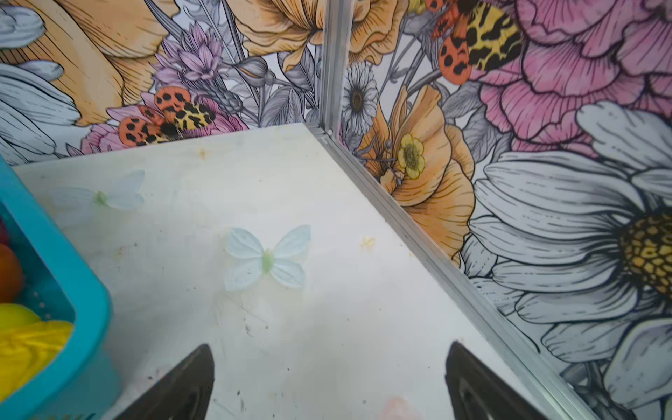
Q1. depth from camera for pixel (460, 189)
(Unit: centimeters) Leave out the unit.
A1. 31.2

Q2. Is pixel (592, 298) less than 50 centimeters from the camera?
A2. Yes

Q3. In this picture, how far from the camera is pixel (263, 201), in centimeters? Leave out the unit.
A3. 33.3

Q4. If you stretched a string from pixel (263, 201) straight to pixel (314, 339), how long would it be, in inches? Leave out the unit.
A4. 7.5

